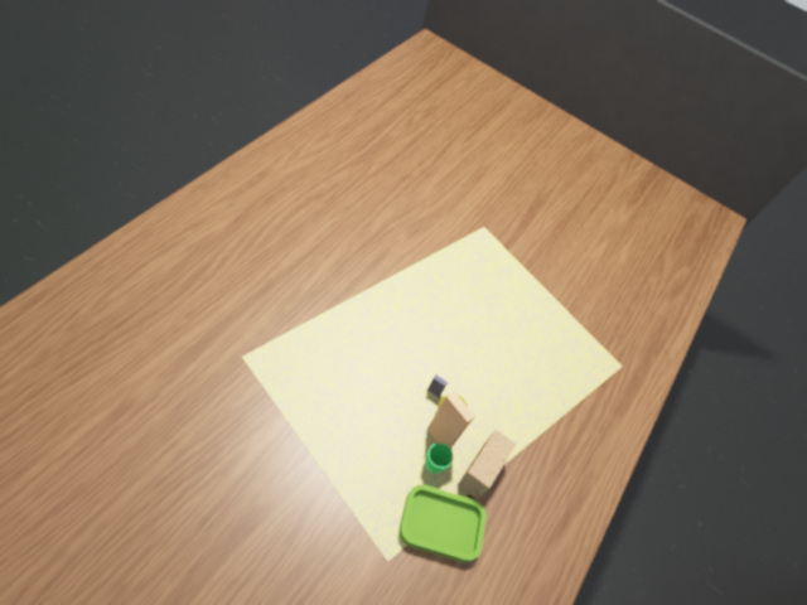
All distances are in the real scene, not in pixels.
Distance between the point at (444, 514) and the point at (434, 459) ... 98 mm
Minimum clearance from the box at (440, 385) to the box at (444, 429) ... 55 mm
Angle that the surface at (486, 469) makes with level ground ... 0°
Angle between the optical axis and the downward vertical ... 36°
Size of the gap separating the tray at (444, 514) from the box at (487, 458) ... 12 mm
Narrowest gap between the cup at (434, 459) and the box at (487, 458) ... 30 mm
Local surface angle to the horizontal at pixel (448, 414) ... 90°
